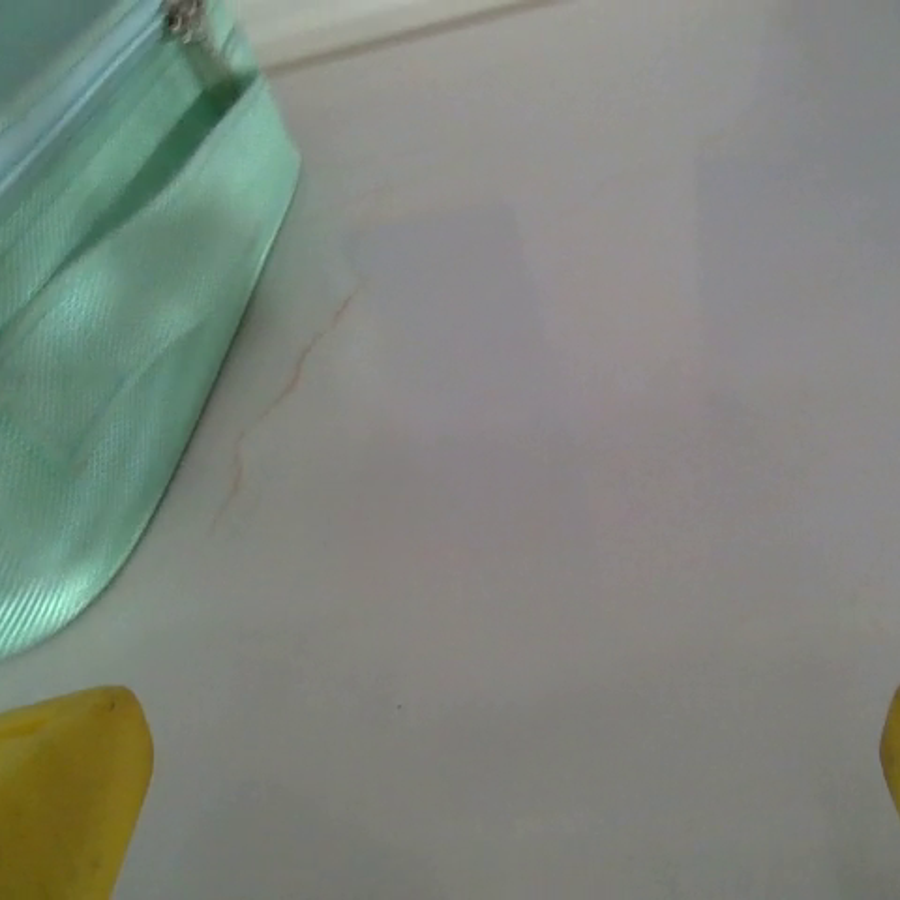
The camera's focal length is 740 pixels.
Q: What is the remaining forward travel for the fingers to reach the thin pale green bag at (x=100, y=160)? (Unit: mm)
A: 122 mm
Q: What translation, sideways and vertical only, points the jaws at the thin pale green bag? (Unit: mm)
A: left 101 mm, up 58 mm
